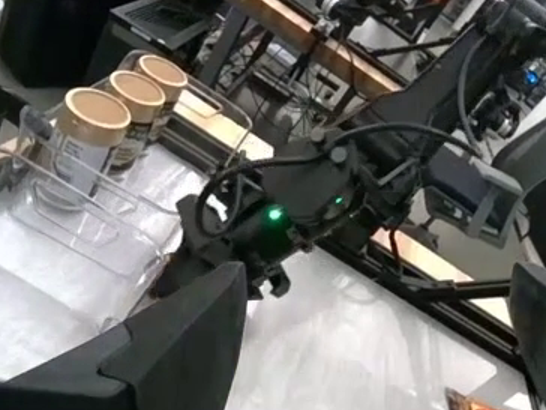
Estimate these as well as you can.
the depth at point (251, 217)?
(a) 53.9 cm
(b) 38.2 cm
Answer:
b
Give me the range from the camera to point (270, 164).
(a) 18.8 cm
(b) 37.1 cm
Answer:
b
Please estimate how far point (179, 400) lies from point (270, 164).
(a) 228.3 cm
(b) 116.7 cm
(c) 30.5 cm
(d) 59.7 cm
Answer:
c
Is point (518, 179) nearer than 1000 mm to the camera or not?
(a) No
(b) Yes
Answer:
a
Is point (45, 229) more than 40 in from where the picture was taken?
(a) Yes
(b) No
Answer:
b
